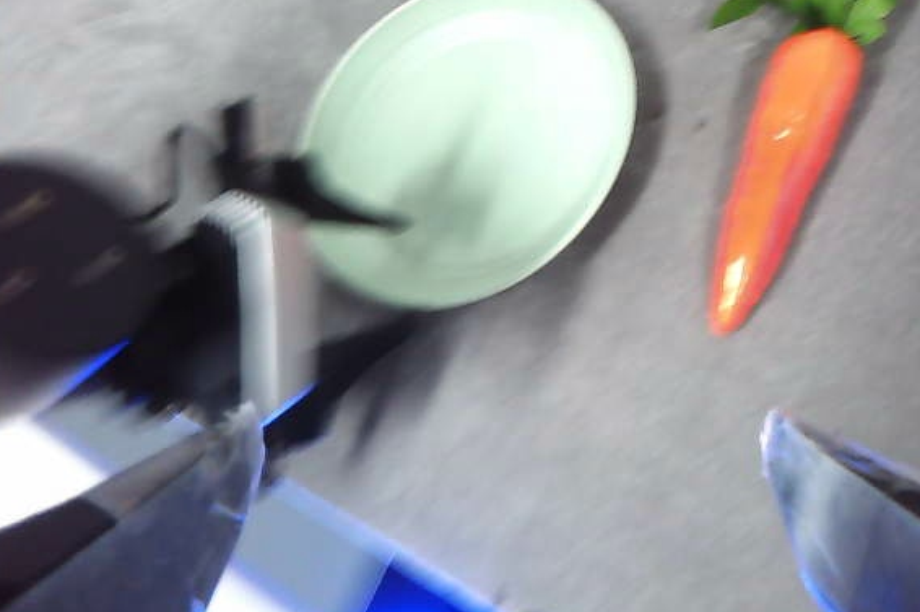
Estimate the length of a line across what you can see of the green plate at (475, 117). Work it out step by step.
True span ≈ 20.5 cm
Edge pixels: (331, 273), (598, 6)
Span in pixels = √((598 − 331)² + (273 − 6)²) = 378 px
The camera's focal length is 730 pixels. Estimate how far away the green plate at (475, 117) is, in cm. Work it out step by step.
Distance = focal length × true span ÷ span in pixels = 730 × 20.5 ÷ 378 = 39.6 cm
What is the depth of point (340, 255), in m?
0.42
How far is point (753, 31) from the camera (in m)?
0.38
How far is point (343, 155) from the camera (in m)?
0.45
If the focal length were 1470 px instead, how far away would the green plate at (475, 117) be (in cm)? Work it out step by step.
Distance = focal length × true span ÷ span in pixels = 1470 × 20.5 ÷ 378 = 79.7 cm
